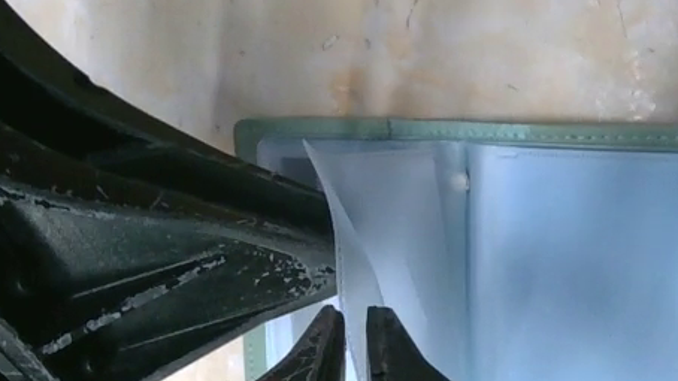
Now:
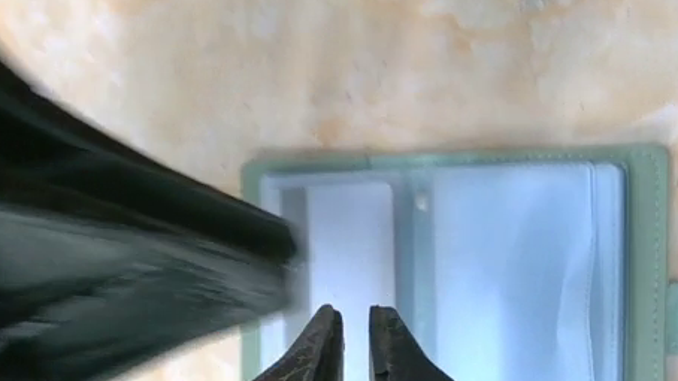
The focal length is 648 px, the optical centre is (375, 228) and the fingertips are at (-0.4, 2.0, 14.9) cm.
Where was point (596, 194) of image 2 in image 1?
out of view
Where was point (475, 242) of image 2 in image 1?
[533, 240]
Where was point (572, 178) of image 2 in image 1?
[670, 171]
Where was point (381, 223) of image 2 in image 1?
[420, 207]
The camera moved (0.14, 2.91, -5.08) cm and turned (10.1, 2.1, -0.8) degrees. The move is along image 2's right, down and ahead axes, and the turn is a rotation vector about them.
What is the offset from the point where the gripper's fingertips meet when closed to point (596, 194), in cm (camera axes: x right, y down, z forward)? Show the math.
In image 1: out of view, so can't triangulate
Estimated depth ≈ 19.2 cm
Right of the camera = (x - centre x) × depth / focal length = (596 - 375) × 19.2 / 648 = 6.5 cm
Down from the camera = (y - centre y) × depth / focal length = (194 - 228) × 19.2 / 648 = -1.0 cm
Offset = (right, down, depth) - fingertips = (6.5, -1.0, 19.2) - (-0.4, 2.0, 14.9) = (6.9, -3.0, 4.3) cm
Between the fingers? no
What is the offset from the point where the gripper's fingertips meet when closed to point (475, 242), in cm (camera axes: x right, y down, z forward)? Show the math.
In image 1: (533, 240)
Lens distortion: small
With the camera's turn undone = (533, 240) rotated by (-10.1, -2.1, 0.8) degrees = (510, 357)
Shift in y = 357 - 242 = 115 px
Pixels from centre = 357 - 228 = 129 px
Depth = (focal length × move down - pixels from centre × move ahead) / shift = (648 × 2.91 - 129 × (-5.08)) / 115 = (1885.68 - (-655.32)) / 115 = 2541 / 115 = 22.1 cm
Right of the camera = (x - centre x) × depth / focal length = (475 - 375) × 22.1 / 648 = 3.4 cm
Down from the camera = (y - centre y) × depth / focal length = (242 - 228) × 22.1 / 648 = 0.5 cm
Offset = (right, down, depth) - fingertips = (3.4, 0.5, 22.1) - (-0.4, 2.0, 14.9) = (3.8, -1.5, 7.2) cm
Between the fingers? no
